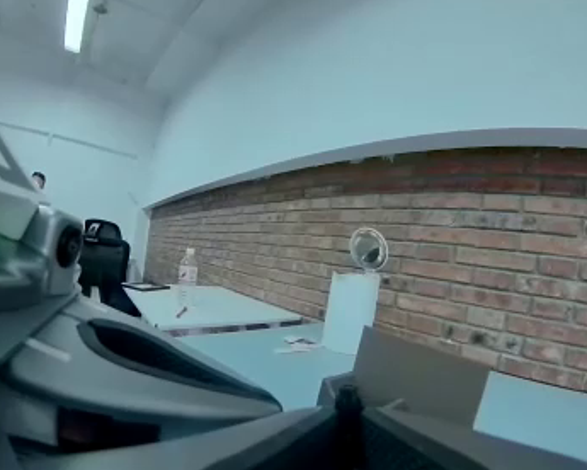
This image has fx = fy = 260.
depth of the spot at pixel (581,201)
(A) 21.4cm
(B) 158.9cm
(C) 41.8cm
(D) 81.5cm
(C) 41.8cm
depth of the spot at pixel (142,135)
(A) 197.3cm
(B) 337.0cm
(B) 337.0cm
depth of the spot at pixel (567,401)
(A) 16.6cm
(B) 9.8cm
(C) 27.9cm
(C) 27.9cm
depth of the spot at pixel (152,240)
(A) 650.9cm
(B) 1360.8cm
(C) 311.4cm
(C) 311.4cm
